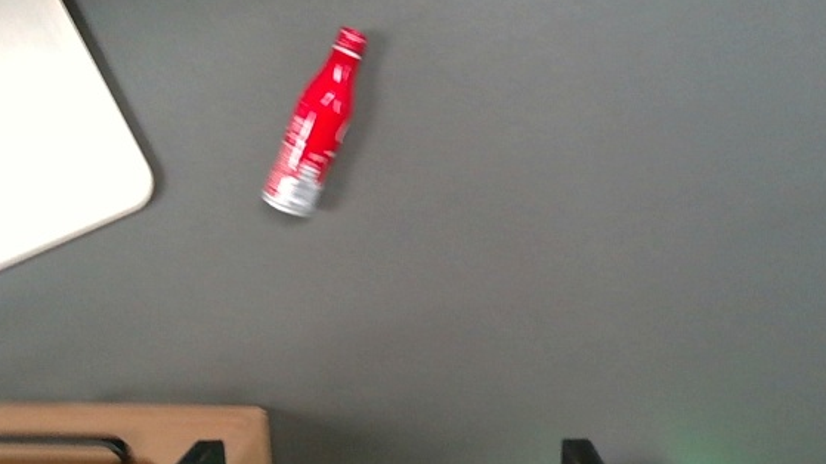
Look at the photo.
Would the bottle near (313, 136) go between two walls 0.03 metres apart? Nope.
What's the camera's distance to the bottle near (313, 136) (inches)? The camera is 22.2 inches from the bottle near (313, 136).
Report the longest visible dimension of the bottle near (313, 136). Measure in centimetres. Probably 19.4 centimetres.
